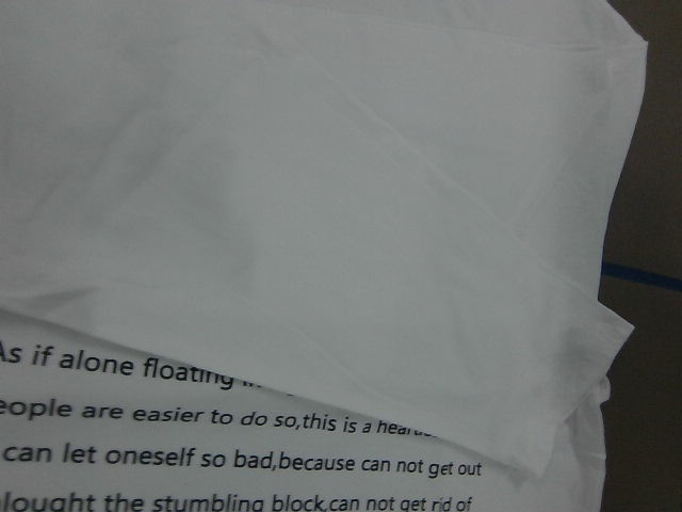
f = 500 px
the spot at [76, 147] depth from viewpoint = 22 cm
the spot at [375, 436] depth value = 29 cm
viewer distance to the spot at [124, 269] = 23 cm
Euclidean distance the spot at [192, 134] to the spot at [124, 269] = 7 cm
